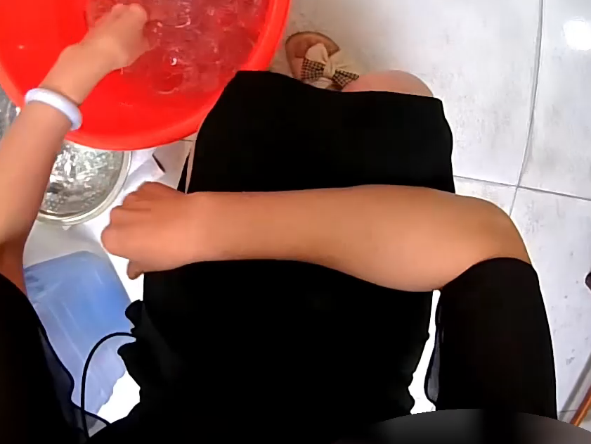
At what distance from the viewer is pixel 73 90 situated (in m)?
0.334

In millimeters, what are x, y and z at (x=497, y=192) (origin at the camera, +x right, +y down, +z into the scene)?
(400, -48, 775)

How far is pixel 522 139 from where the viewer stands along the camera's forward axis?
2.397ft

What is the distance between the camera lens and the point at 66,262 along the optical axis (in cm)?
79.4

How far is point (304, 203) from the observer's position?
0.944 feet

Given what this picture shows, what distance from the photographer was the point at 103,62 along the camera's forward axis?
0.354 m

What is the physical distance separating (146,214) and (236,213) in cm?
7.4

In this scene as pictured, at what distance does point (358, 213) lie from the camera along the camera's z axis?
0.936ft

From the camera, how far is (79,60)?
1.102 ft

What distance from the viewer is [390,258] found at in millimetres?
283

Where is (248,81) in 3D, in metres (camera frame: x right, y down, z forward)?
(-0.035, -0.113, 0.335)

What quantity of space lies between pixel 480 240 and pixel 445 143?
0.104m

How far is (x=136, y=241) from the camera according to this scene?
30.6 cm

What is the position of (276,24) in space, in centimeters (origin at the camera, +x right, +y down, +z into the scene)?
(-1.1, -18.4, 37.6)
